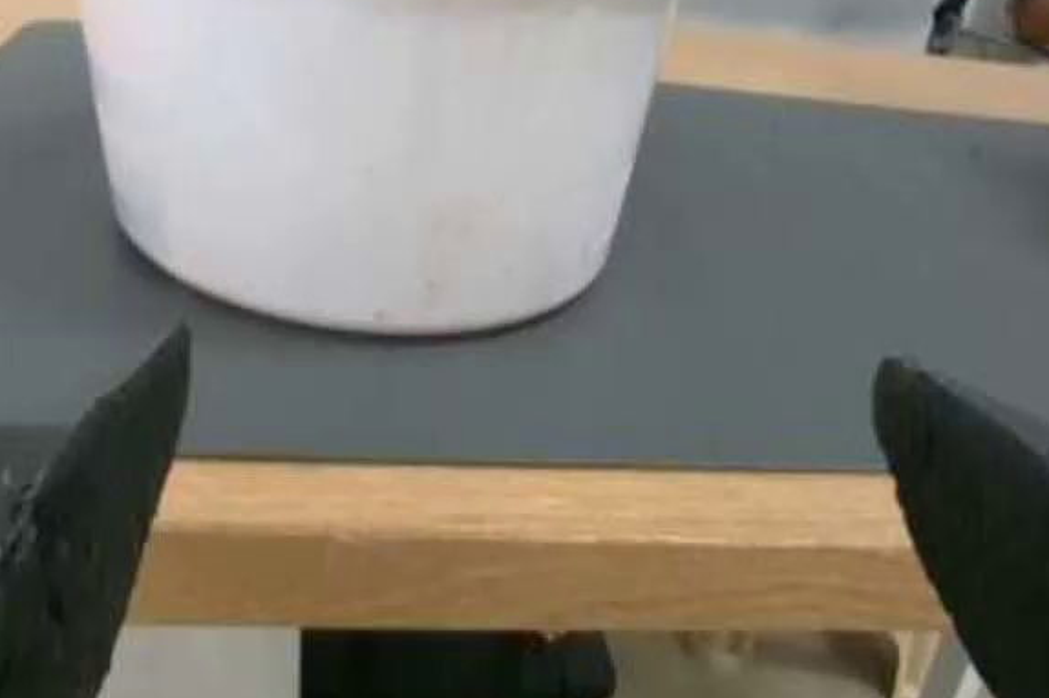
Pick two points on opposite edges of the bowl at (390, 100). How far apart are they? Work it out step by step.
Real span ≈ 18.3 cm
Endpoints: (88, 64), (641, 131)
Span in the image = √((641 − 88)² + (131 − 64)²) = 557 px
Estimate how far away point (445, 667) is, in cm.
126.6
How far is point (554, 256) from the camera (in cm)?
30.8
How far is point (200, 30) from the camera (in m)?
0.251
